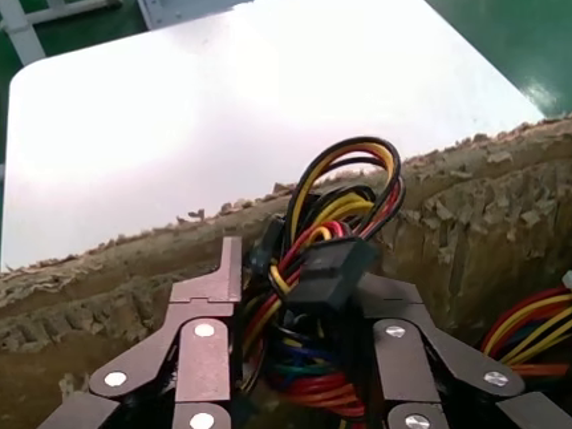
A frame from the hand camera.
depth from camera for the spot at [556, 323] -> 19.7 centimetres from the camera.
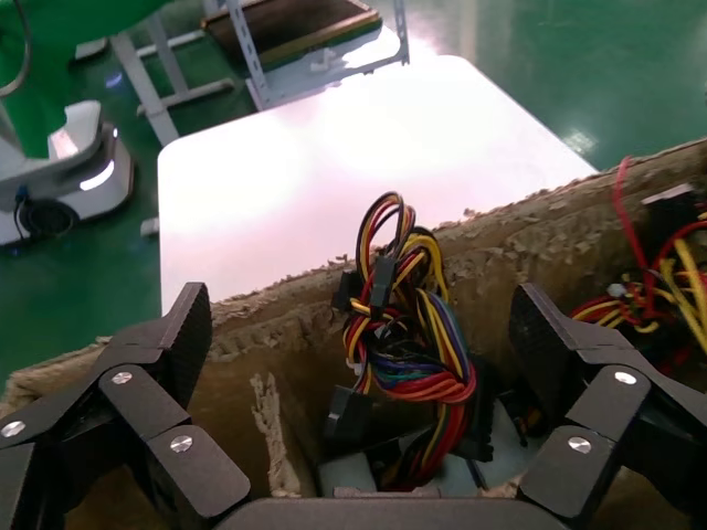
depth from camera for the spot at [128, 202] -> 188.8 centimetres from the camera.
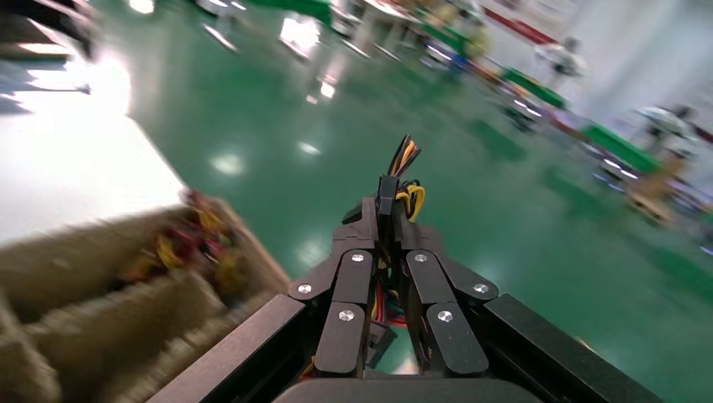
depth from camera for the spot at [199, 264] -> 52.3 centimetres from the camera.
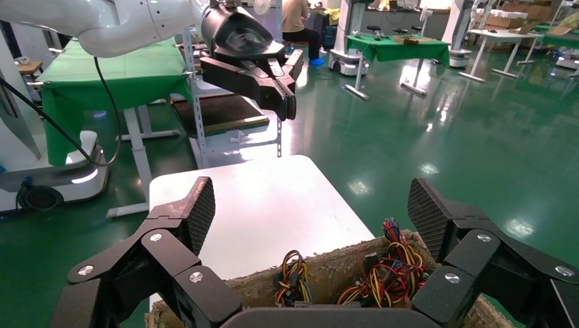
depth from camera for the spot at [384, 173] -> 237.1 centimetres from the camera.
